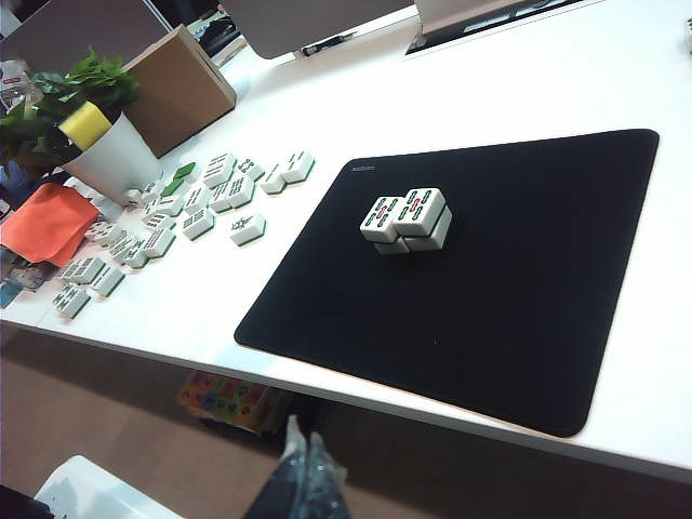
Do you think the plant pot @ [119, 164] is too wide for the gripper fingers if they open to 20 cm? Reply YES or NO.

NO

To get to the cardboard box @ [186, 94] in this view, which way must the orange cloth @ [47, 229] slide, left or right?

Right

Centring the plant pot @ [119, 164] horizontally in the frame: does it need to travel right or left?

Right

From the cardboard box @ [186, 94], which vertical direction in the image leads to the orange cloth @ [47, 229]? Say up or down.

Down

